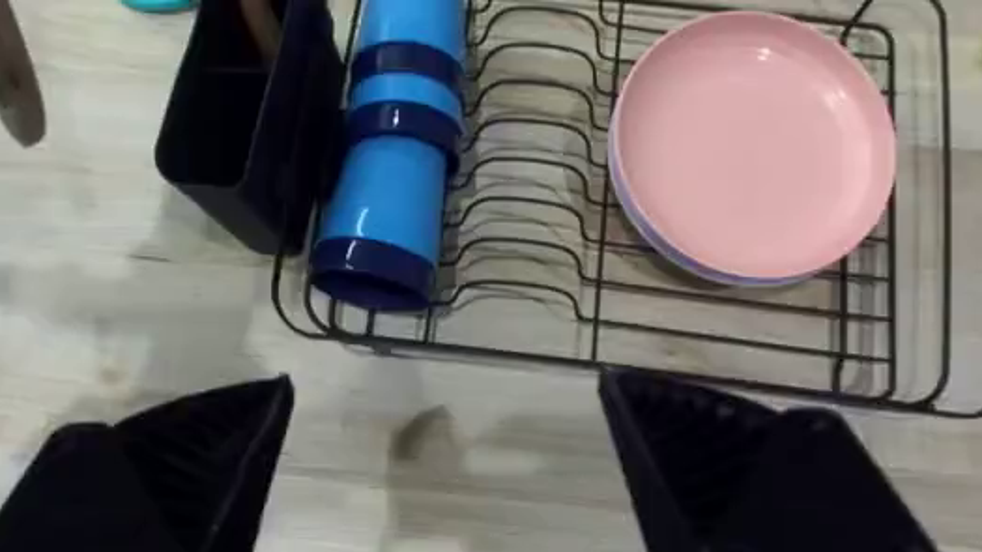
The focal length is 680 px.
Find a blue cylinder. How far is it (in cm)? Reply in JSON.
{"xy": [393, 150], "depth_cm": 40.0}
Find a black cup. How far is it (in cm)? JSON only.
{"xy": [232, 113], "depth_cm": 40.8}
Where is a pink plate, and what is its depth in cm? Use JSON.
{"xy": [747, 150], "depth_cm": 45.0}
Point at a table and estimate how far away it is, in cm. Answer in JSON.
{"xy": [57, 302], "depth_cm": 47.5}
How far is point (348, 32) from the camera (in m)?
0.513
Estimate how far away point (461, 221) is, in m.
0.480
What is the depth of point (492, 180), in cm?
48.7
